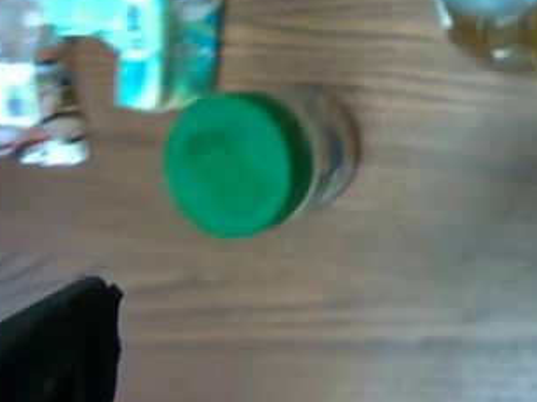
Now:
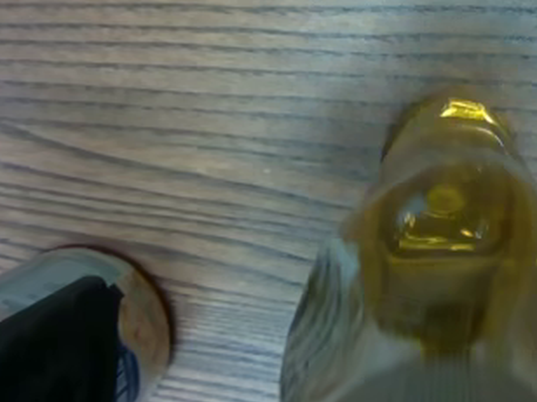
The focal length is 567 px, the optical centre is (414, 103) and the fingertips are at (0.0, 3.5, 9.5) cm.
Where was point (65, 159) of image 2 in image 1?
[284, 35]
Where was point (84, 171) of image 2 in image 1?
[295, 41]
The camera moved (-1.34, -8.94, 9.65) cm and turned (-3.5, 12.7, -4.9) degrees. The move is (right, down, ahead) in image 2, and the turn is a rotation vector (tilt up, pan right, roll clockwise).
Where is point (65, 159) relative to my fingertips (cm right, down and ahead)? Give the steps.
In image 1: (284, 35)
Lens distortion: small
Corrected for the turn = (284, 35) rotated by (3.5, -12.7, 4.9) degrees = (149, -25)
Disparity in y = -25 - 159 = -184 px
Pixels from centre = -25 - 103 = -128 px
Depth = (focal length * move down - pixels from centre * move ahead) / disparity = (567 * (-8.94) - (-128) * 9.65) / (-184) = (-5068.98 - (-1235.2)) / (-184) = -3833.78 / (-184) = 20.8 cm
Right of the camera: about -13.0 cm
Down from the camera: about 2.1 cm
Offset = (right, down, depth) - fingertips = (-13.0, 2.1, 20.8) - (0.0, 3.5, 9.5) = (-13.0, -1.4, 11.3) cm
If I closed now, would that point be between the fingertips? no
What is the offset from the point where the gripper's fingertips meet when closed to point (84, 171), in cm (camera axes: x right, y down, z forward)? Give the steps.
In image 1: (295, 41)
Lens distortion: small
Corrected for the turn = (295, 41) rotated by (3.5, -12.7, 4.9) degrees = (161, -17)
Disparity in y = -17 - 171 = -188 px
Pixels from centre = -17 - 103 = -120 px
Depth = (focal length * move down - pixels from centre * move ahead) / disparity = (567 * (-8.94) - (-120) * 9.65) / (-188) = (-5068.98 - (-1158)) / (-188) = -3910.98 / (-188) = 20.8 cm
Right of the camera = (x - centre x) * depth / focal length = (84 - 414) * 20.8 / 567 = -12.1 cm
Down from the camera = (y - centre y) * depth / focal length = (171 - 103) * 20.8 / 567 = 2.5 cm
Offset = (right, down, depth) - fingertips = (-12.1, 2.5, 20.8) - (0.0, 3.5, 9.5) = (-12.1, -1.0, 11.3) cm
If I closed now, would that point be between the fingertips? no
